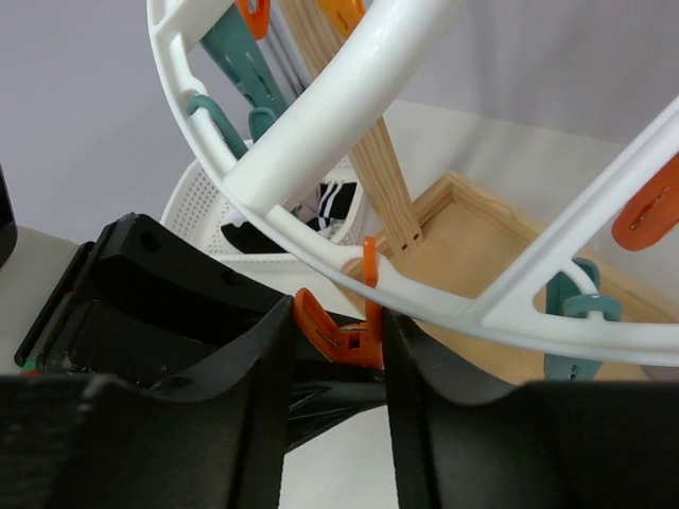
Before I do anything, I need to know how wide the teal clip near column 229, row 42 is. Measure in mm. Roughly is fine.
Approximately 17 mm.
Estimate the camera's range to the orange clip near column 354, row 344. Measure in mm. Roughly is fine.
That's 158 mm.
